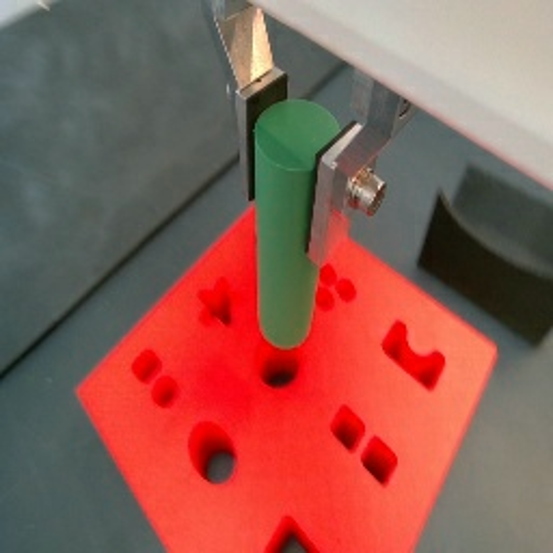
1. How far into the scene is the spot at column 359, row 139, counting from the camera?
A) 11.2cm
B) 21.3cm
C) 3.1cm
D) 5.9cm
A) 11.2cm
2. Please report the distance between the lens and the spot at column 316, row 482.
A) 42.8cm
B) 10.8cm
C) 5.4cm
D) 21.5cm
D) 21.5cm
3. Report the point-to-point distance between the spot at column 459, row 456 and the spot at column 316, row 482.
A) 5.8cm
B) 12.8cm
B) 12.8cm
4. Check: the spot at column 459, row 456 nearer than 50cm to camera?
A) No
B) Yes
B) Yes
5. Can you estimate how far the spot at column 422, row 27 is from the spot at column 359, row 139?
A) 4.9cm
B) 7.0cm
A) 4.9cm
